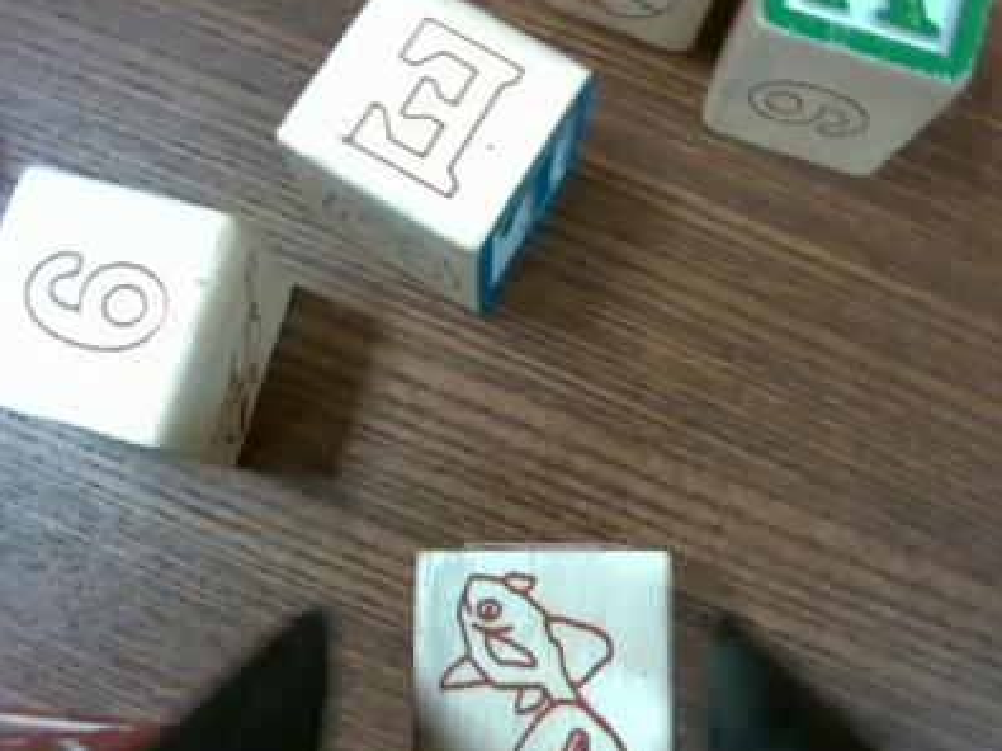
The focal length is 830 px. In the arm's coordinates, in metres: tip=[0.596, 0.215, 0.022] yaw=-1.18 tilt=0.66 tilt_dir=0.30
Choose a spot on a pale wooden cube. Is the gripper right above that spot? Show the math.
Pale wooden cube: at (856, 39)
Spot straight below the gripper: (515, 653)
Error right in the picture ≈ 0.046 m
Error up in the picture ≈ 0.080 m
Picture right, in the arm's axes = (cos(yaw), sin(yaw)) = (cos(-1.18), sin(-1.18)) = (0.381, -0.925)
Picture up, in the arm's axes = (-sin(yaw), cos(yaw)) = (0.925, 0.381)
Move = error right × picture right + error up × picture up = 0.046 × (0.381, -0.925) + 0.080 × (0.925, 0.381) = (0.092, -0.012) m
New position = tip + move = (0.596, 0.215) + (0.092, -0.012) = (0.688, 0.203) m
Distance to move = √(0.092² + (-0.012)²) = 0.093 m
Lined up (within 0.02 m)? 0.093 ≥ 0.02, so no
